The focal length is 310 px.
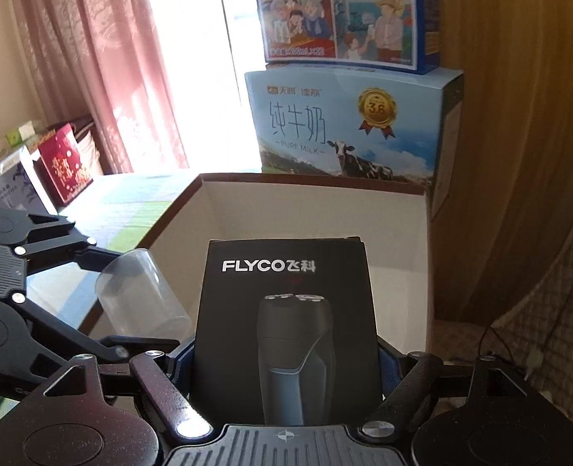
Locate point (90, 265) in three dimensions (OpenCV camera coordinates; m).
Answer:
(-0.137, 0.020, 0.191)

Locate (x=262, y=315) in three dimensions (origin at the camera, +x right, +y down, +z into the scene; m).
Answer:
(-0.009, 0.030, 0.113)

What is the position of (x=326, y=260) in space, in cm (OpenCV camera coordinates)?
(1.6, 1.1, 12.9)

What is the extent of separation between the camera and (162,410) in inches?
2.31

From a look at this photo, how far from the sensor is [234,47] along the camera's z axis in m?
1.335

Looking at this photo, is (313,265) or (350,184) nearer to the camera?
(313,265)

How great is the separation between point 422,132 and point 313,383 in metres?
0.283

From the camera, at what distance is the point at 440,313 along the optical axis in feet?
2.413

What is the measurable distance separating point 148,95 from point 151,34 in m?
0.320

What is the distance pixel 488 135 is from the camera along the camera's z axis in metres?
0.440

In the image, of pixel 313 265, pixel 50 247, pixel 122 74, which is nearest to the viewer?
pixel 313 265

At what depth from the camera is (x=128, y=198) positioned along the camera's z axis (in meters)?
0.572

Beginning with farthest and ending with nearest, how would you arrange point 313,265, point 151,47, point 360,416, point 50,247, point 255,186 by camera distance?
1. point 151,47
2. point 255,186
3. point 50,247
4. point 313,265
5. point 360,416

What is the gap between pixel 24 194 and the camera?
17.62 inches

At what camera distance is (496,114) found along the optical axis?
41.1cm

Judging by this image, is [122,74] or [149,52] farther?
[122,74]

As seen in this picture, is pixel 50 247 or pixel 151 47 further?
pixel 151 47

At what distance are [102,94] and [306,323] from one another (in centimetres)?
172.1

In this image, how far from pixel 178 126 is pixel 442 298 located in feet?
4.296

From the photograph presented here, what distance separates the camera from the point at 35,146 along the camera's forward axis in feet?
3.279

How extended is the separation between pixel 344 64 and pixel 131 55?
4.472 ft

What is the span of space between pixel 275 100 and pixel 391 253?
0.802 ft

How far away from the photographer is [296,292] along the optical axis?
121 mm
